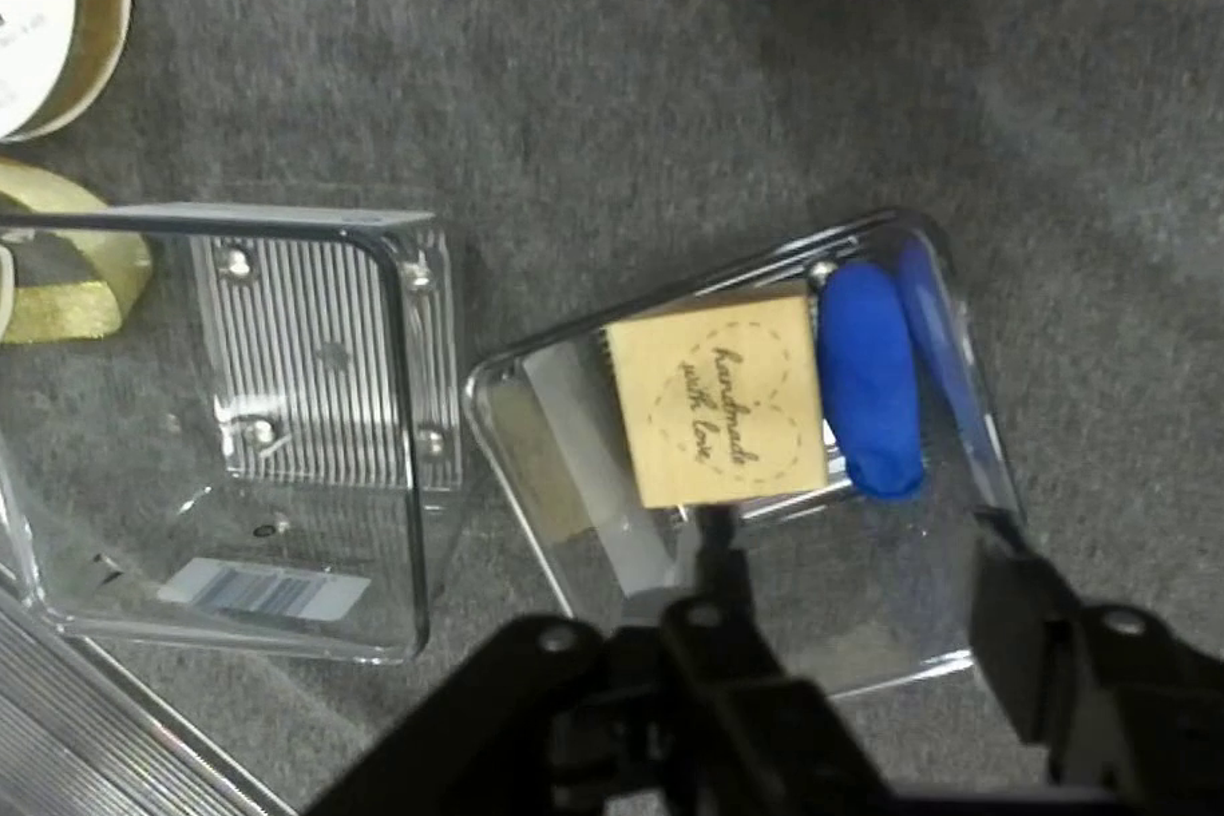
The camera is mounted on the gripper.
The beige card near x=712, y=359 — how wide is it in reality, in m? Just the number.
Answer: 0.051
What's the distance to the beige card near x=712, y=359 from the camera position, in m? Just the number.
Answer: 0.250
